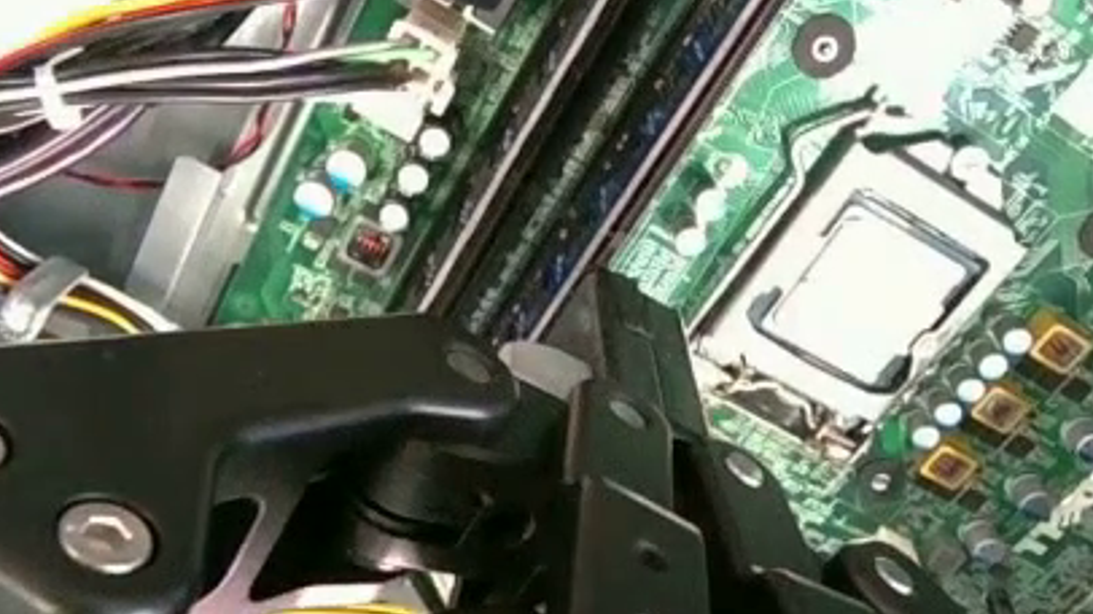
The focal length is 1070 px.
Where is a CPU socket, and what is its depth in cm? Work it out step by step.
Pixel: (854, 286)
Edges: (772, 383), (949, 179)
Apparent size = sqrt((949 - 772)**2 + (383 - 179)**2) = 270 px
Physical size ~ 5.6 cm
Depth = focal length * physical size / apparent size = 1070 * 5.6 / 270 = 22.2 cm
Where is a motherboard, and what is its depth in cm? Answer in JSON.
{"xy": [967, 84], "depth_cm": 20.8}
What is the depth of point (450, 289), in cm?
22.6
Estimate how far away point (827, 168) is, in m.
0.21
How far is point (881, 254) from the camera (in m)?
0.22
